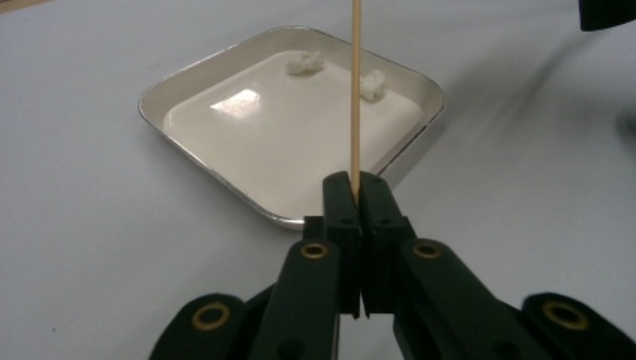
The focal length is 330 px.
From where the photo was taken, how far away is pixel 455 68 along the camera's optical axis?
26.6cm

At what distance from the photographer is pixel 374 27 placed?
1.016 ft

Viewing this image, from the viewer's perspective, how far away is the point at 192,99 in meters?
0.22

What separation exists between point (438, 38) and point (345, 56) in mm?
110

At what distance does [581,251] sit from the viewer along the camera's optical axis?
0.16 metres

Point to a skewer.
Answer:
(356, 89)

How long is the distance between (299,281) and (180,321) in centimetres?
2.2

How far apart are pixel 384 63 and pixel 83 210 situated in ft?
0.68

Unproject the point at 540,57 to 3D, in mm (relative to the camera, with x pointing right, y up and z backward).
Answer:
(194, 107, -281)

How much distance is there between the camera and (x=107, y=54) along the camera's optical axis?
260mm

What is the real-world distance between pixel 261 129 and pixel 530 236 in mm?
161

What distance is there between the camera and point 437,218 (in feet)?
0.55

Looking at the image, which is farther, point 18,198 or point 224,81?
point 224,81

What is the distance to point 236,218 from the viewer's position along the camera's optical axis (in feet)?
0.54

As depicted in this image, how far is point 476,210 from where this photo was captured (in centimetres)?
17.3

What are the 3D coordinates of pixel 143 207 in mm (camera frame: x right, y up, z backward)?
(-90, -14, -166)

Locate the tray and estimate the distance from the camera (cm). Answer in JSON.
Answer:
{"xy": [194, 75], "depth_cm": 22.0}

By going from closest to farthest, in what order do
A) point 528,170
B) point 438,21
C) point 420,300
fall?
point 420,300 → point 528,170 → point 438,21

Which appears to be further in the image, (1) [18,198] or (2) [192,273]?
(1) [18,198]
